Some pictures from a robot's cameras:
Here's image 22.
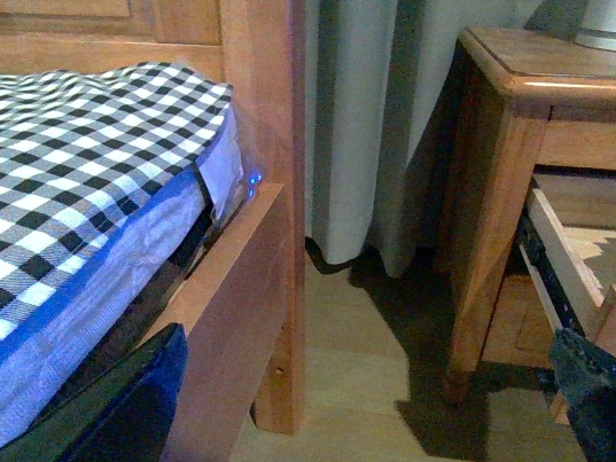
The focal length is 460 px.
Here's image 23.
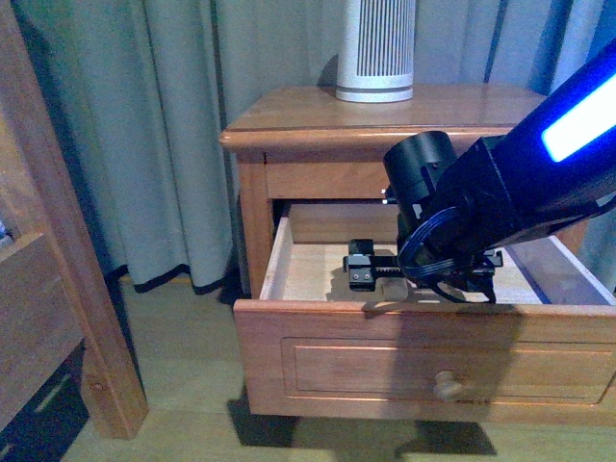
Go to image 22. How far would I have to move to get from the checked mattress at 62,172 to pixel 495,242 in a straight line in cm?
About 43.8 cm.
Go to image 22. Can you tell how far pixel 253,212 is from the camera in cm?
About 37.9 cm.
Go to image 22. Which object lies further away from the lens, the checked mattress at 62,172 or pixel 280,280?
Pixel 280,280.
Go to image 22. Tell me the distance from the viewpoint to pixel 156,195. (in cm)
About 25.9 cm.
